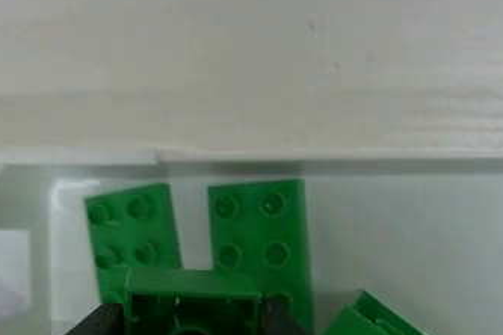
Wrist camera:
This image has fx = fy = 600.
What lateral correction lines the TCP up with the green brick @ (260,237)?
right 21 millimeters

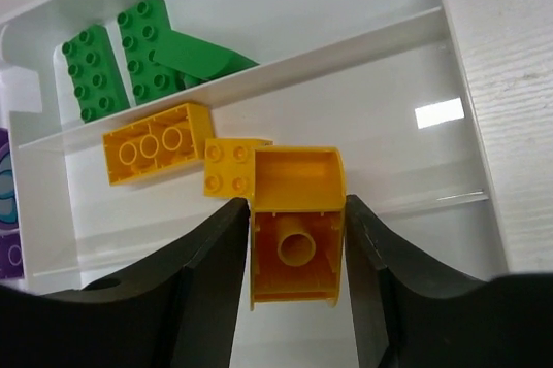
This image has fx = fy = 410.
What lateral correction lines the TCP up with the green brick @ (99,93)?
left 127 millimeters

